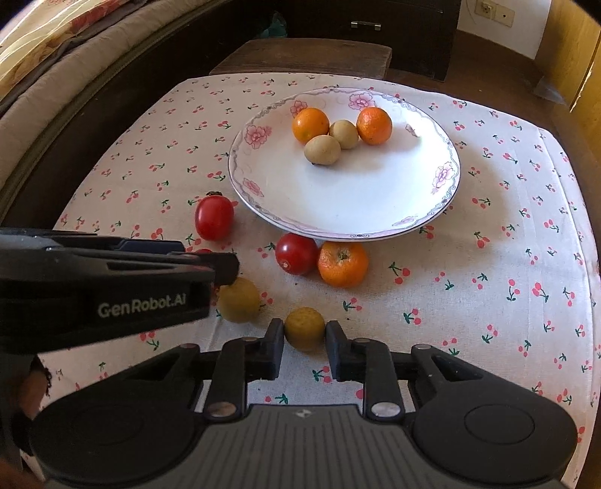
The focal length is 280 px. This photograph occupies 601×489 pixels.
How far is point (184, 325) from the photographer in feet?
0.60

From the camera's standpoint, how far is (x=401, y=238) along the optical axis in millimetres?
197

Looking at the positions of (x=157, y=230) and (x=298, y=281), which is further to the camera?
(x=157, y=230)

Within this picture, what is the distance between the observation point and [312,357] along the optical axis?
168 millimetres

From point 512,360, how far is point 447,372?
128 millimetres

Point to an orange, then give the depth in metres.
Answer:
(343, 263), 0.172 metres

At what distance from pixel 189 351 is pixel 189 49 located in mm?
578

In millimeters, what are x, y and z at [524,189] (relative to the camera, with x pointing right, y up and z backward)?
(217, 70, -204)

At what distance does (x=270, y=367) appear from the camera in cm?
9.4

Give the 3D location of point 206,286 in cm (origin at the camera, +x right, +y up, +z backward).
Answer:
(-3.9, -1.0, -10.9)

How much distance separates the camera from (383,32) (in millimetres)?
618

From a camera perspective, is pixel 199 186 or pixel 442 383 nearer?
pixel 442 383

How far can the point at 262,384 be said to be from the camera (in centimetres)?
16.3

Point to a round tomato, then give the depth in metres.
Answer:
[297, 253], 0.178 metres

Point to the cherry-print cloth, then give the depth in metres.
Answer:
[470, 320], 0.164 metres

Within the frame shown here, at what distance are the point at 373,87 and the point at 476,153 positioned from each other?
147 millimetres

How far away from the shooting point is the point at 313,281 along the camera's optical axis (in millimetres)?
191

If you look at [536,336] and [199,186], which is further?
[199,186]

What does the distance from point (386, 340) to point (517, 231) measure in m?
0.15

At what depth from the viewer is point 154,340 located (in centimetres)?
18.0
